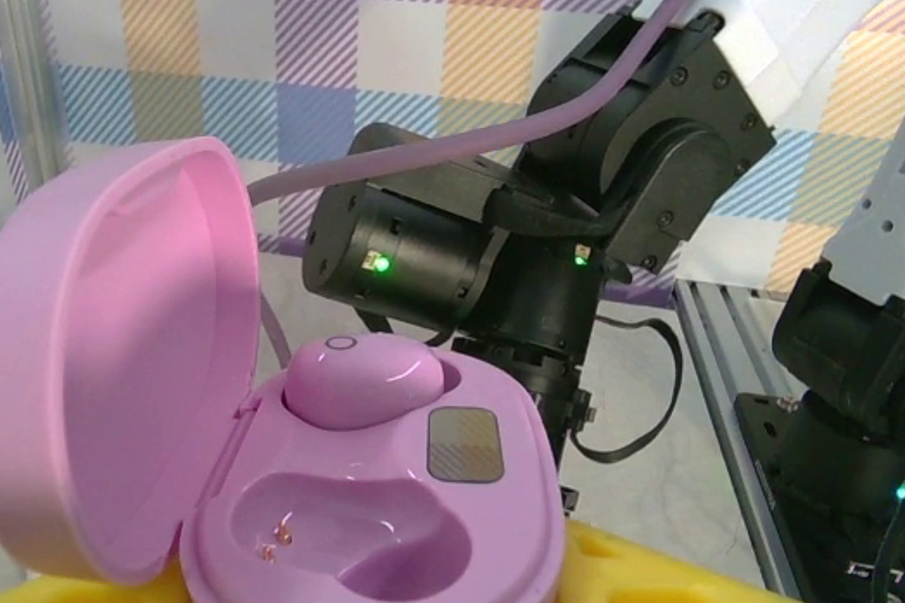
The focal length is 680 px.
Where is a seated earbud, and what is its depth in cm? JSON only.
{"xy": [349, 377], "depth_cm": 8.3}
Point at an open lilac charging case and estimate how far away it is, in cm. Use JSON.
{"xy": [382, 560], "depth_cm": 6.9}
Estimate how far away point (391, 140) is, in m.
0.245
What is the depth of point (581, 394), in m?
0.283
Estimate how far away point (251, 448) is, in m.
0.078
